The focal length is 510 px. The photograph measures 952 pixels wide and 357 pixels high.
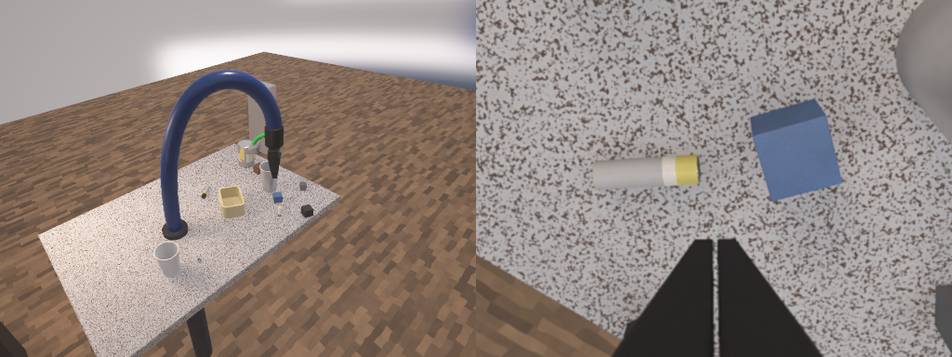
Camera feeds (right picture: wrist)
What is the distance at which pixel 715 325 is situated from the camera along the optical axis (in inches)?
11.16

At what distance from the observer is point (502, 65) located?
232mm

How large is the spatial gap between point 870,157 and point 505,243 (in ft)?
0.634

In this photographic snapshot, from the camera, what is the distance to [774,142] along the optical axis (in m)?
0.210

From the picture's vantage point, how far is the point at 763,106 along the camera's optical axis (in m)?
0.236

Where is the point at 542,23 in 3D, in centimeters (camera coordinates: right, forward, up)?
(-7.8, 22.5, 7.0)

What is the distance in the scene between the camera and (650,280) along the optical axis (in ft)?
0.899

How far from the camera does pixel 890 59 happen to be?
0.226 metres

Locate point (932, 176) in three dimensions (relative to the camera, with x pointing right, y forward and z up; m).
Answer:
(0.106, 0.246, 0.001)

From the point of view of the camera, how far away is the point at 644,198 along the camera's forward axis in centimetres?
25.6

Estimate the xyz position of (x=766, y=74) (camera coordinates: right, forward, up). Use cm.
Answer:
(2.4, 23.0, 4.7)

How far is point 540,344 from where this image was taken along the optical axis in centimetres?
135.5

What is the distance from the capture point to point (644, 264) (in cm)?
27.0
